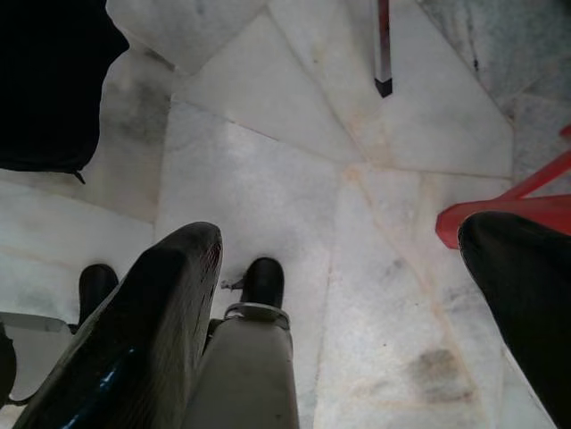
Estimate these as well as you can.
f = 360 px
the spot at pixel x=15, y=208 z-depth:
60.4 cm.
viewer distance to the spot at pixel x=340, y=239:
63.2 cm.
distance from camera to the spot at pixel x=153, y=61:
62.3 cm.
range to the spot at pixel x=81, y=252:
60.9 cm.
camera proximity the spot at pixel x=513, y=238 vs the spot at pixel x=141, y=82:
The spot at pixel x=513, y=238.
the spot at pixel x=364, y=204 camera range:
63.4 cm.
